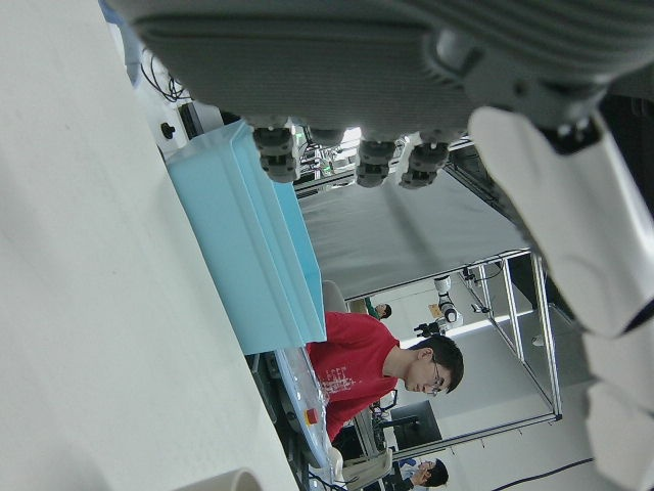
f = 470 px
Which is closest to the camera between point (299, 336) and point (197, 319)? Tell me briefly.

Point (197, 319) is nearer the lens.

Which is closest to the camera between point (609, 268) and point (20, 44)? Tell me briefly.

Point (609, 268) is nearer the lens.

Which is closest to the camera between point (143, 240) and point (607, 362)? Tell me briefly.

Point (607, 362) is nearer the lens.

